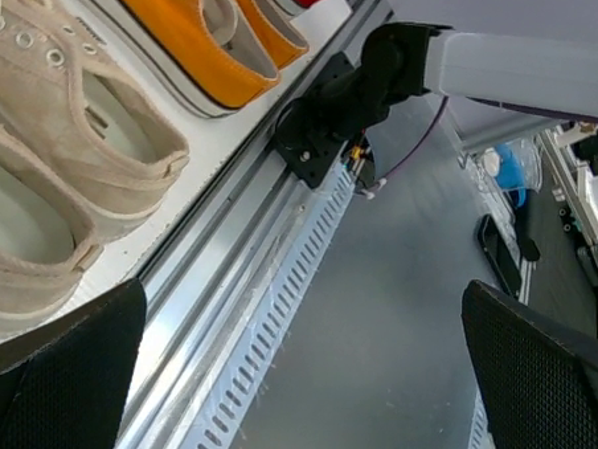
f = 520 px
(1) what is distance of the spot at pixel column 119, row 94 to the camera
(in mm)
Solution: 307 mm
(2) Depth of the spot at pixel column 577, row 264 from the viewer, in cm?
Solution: 451.7 cm
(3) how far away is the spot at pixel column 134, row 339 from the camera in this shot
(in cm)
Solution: 13.3 cm
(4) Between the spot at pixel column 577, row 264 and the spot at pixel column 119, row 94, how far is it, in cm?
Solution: 495.4 cm
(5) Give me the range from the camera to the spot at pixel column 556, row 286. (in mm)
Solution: 3855 mm
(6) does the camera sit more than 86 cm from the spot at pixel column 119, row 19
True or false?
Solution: false
